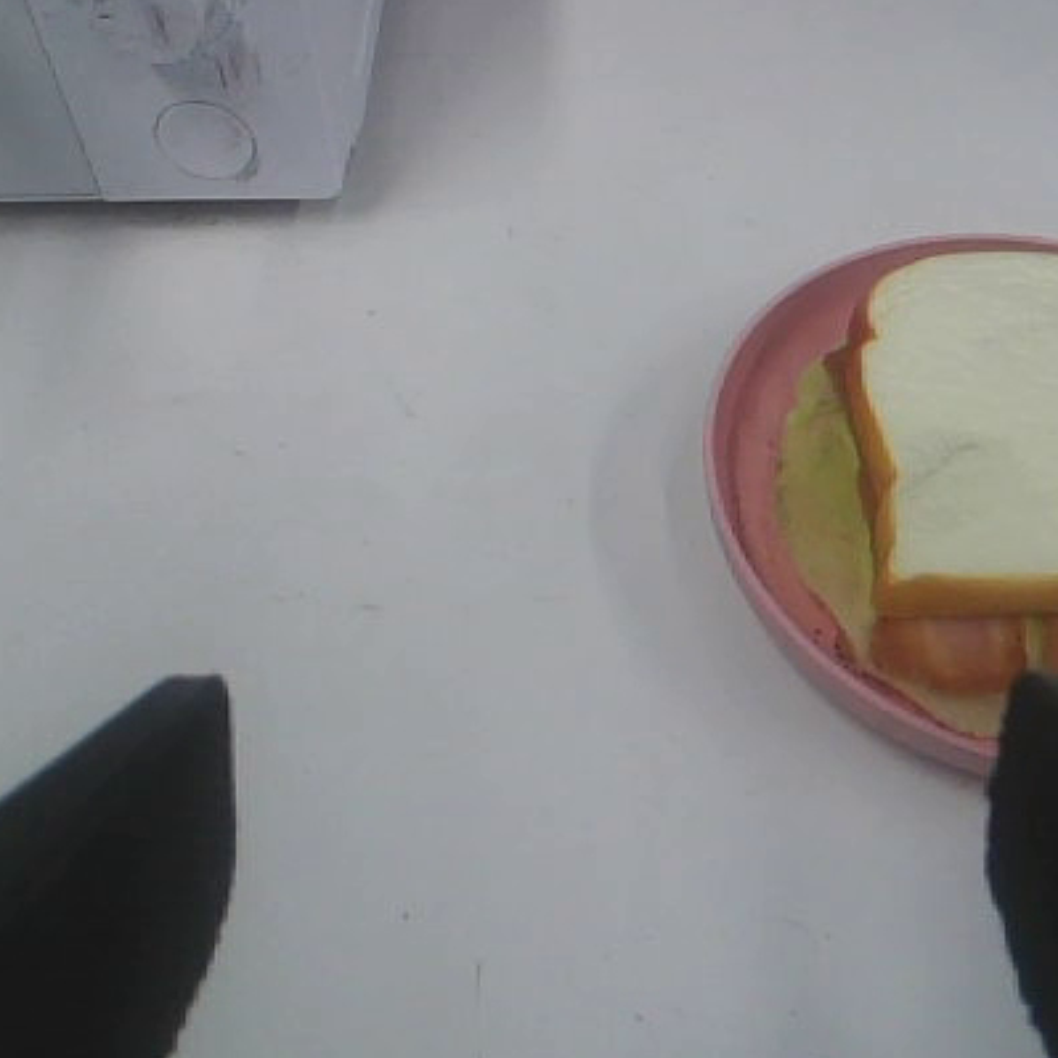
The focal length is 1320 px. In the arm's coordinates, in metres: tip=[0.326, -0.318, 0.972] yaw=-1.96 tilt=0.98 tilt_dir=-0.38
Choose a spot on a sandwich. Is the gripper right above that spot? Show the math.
Sandwich: at (1040, 436)
Going straight down, the gripper lands: below the image
Error right in the image ≈ 0.128 m
Error up in the image ≈ 0.181 m
Image right, in the arm's axes = (cos(yaw), sin(yaw)) = (cos(-1.96), sin(-1.96)) = (-0.379, -0.925)
Image up, in the arm's axes = (-sin(yaw), cos(yaw)) = (0.925, -0.379)
Move = error right * image right + error up * image up = 0.128 * (-0.379, -0.925) + 0.181 * (0.925, -0.379) = (0.119, -0.187) m
Target = tip + move = (0.326, -0.318) + (0.119, -0.187) = (0.445, -0.505) m
Length of the move = sqrt(0.119^2 + (-0.187)^2) = 0.222 m
Lined up (within 0.02 m)? 0.222 >= 0.02, so no
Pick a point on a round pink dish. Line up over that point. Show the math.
Round pink dish: at (743, 481)
Going straight down, the gripper lands: below the image
Error right in the image ≈ 0.043 m
Error up in the image ≈ 0.190 m
Image right, in the arm's axes = (cos(yaw), sin(yaw)) = (cos(-1.96), sin(-1.96)) = (-0.379, -0.925)
Image up, in the arm's axes = (-sin(yaw), cos(yaw)) = (0.925, -0.379)
Move = error right * image right + error up * image up = 0.043 * (-0.379, -0.925) + 0.190 * (0.925, -0.379) = (0.159, -0.112) m
Target = tip + move = (0.326, -0.318) + (0.159, -0.112) = (0.485, -0.430) m
Length of the move = sqrt(0.159^2 + (-0.112)^2) = 0.194 m
Lined up to begin with (within 0.02 m)? 0.194 >= 0.02, so no
